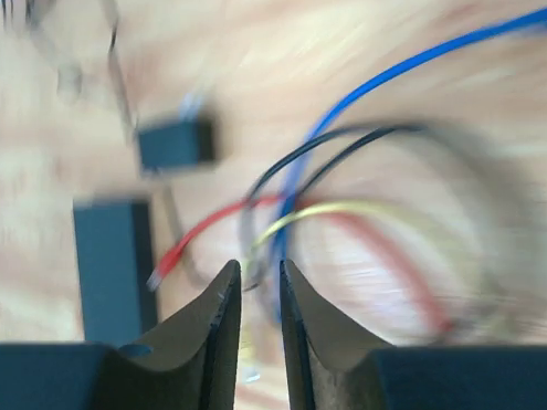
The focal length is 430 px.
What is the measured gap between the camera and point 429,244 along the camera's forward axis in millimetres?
270

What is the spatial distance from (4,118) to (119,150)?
0.25 metres

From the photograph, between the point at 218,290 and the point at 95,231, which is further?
the point at 95,231

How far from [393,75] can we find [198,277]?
0.766 ft

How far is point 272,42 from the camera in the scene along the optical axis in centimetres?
32.3

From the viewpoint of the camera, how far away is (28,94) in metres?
0.52

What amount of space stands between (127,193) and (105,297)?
0.11 metres

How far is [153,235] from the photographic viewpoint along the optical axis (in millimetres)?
413

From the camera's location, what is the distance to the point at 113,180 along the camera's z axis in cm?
44.1

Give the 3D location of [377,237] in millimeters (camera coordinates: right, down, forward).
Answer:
(69, 22, 288)

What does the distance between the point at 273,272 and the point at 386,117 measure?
0.470 ft

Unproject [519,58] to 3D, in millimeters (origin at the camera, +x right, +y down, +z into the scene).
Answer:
(135, -80, 236)

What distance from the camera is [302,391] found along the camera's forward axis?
7.4cm

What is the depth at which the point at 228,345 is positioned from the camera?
0.312ft

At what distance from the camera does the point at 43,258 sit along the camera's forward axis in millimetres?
530

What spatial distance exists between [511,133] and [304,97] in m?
0.14

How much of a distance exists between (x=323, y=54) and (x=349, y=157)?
0.244ft

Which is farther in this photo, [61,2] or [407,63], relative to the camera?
[61,2]

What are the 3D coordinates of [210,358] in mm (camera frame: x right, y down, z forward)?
(-11, 26, 72)

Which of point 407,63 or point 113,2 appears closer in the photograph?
point 407,63

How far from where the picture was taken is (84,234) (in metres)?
0.43

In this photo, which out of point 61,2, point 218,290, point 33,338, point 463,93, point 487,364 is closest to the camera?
point 487,364

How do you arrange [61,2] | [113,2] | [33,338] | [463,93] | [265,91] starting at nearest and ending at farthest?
1. [463,93]
2. [265,91]
3. [113,2]
4. [61,2]
5. [33,338]
